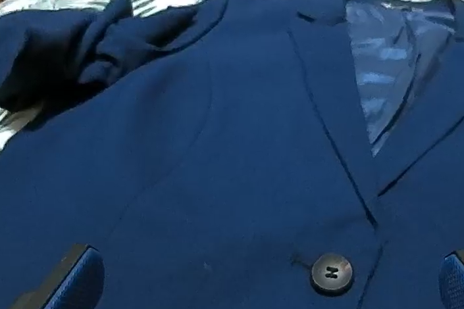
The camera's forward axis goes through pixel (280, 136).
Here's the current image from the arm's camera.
What is the camera-relative position of the button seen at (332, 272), in cm, with the axes x right, y down, z forward? (2.7, 6.2, 16.9)
